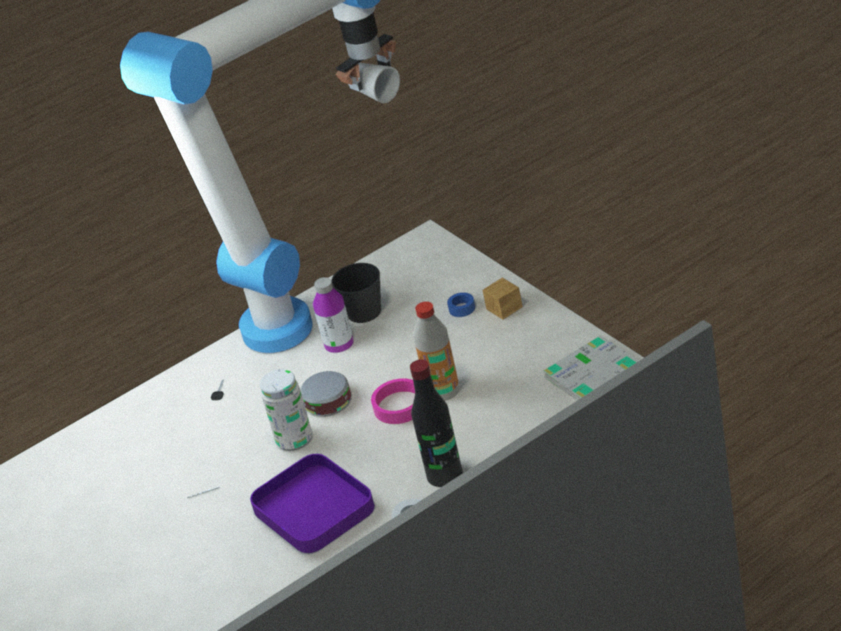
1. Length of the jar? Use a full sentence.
Based on the photo, the length of the jar is estimated at 0.14 m.
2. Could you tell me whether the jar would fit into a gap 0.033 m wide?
No.
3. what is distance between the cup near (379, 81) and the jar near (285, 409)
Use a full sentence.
Going straight from the cup near (379, 81) to the jar near (285, 409) covers 0.72 m.
